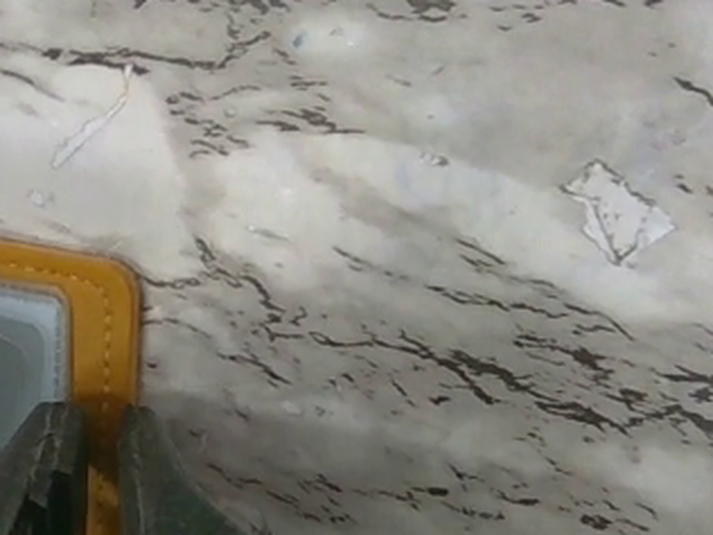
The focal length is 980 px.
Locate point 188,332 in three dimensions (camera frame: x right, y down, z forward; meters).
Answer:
(-0.024, 0.009, 0.141)

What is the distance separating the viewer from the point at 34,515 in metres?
0.095

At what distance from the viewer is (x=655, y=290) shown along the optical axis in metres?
0.121

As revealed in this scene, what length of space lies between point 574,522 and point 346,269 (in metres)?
0.043

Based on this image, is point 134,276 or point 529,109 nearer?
point 529,109

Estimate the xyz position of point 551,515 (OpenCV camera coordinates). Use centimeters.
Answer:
(2.4, 3.2, 13.2)

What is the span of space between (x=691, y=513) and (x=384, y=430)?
0.037m

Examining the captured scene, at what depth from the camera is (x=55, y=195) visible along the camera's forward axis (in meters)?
0.142

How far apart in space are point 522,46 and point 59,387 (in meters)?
0.081

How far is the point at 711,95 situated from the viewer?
115mm

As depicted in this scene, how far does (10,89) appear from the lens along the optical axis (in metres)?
0.139

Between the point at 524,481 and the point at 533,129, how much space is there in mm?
45

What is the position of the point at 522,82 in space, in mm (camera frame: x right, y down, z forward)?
(18, -21, 119)

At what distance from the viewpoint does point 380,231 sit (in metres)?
0.129

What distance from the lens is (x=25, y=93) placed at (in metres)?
0.139

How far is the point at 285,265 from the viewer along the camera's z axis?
0.439ft

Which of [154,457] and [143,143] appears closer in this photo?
[154,457]

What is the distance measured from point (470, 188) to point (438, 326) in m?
0.018

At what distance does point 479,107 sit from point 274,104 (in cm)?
2.6

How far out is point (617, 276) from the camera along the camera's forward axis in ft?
0.401
